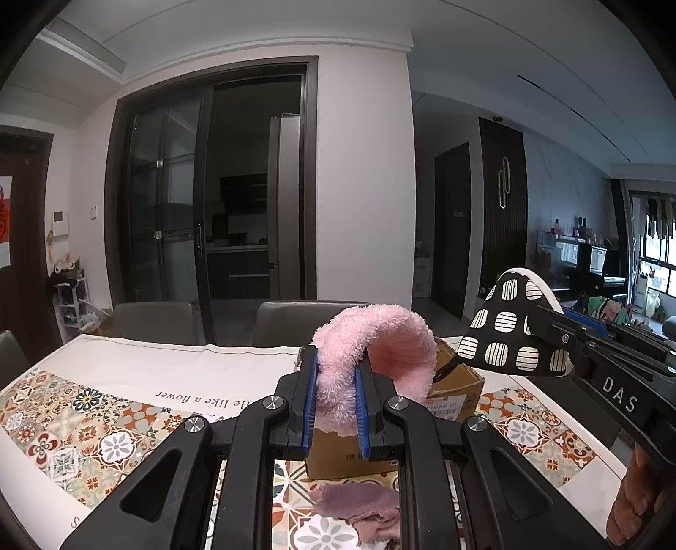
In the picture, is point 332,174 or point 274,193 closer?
point 332,174

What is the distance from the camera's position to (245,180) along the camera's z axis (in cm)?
322.5

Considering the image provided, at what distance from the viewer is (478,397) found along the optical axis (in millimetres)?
277

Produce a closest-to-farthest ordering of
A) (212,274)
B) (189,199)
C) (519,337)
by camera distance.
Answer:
(519,337) < (189,199) < (212,274)

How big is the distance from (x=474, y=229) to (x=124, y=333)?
9.702 ft

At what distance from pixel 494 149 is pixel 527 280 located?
2829 millimetres

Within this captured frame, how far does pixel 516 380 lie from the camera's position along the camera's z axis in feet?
1.575

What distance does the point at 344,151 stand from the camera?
4.355 feet

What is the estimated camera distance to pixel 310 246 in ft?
4.766

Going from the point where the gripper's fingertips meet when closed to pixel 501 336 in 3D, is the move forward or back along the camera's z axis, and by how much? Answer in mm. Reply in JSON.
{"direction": "forward", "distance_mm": 19}

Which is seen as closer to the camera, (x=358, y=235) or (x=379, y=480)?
(x=379, y=480)

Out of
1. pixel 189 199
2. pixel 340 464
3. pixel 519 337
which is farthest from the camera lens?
pixel 189 199

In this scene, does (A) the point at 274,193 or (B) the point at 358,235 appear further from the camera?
(A) the point at 274,193

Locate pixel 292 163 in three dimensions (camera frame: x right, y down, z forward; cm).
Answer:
(-26.3, -76.2, 145.9)

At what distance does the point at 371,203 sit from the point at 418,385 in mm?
1394

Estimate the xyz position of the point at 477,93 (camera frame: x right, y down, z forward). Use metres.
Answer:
(1.346, -1.833, 1.656)

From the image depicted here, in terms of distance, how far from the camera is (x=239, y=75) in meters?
1.181

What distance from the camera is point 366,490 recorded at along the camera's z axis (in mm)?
247

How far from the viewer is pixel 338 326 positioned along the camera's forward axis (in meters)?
0.121

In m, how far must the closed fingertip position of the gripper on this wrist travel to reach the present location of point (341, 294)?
1.393

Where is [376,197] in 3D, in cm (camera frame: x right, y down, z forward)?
(23.5, -51.4, 140.4)

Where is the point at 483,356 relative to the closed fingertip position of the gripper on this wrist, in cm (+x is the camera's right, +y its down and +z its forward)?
(10.3, 1.3, 2.4)

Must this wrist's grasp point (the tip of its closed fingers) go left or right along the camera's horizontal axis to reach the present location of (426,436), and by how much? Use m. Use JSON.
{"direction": "right", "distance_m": 0.026}

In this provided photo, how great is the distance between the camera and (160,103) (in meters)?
1.189

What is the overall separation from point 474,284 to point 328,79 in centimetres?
235.7

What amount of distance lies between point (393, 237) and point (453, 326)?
5.549 ft

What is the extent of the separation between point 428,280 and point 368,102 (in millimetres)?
2762
